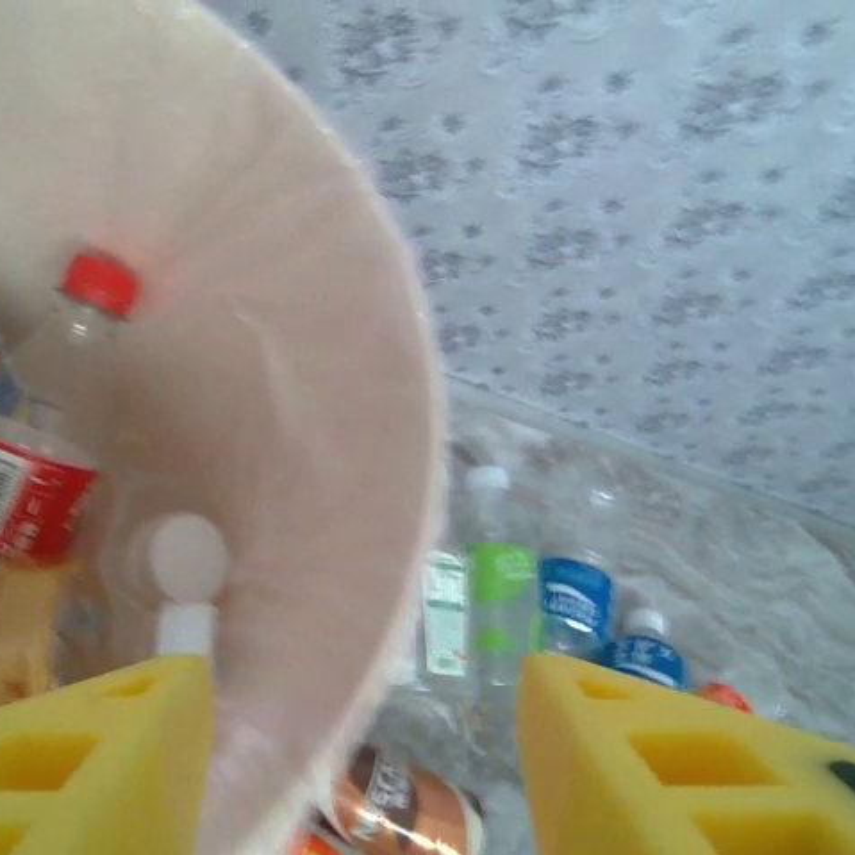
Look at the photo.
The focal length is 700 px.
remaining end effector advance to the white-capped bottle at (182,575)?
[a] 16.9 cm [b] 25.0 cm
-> [a]
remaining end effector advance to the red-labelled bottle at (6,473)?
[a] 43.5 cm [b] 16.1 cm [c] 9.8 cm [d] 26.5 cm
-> [b]
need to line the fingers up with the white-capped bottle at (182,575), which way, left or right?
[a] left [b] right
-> [a]
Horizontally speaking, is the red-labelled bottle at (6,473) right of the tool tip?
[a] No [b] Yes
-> [a]
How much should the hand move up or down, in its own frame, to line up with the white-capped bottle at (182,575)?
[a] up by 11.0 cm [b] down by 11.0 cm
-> [b]
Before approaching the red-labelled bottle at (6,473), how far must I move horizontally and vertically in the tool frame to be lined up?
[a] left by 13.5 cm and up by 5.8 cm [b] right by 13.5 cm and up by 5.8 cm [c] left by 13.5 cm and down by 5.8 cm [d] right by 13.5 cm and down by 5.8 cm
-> [c]
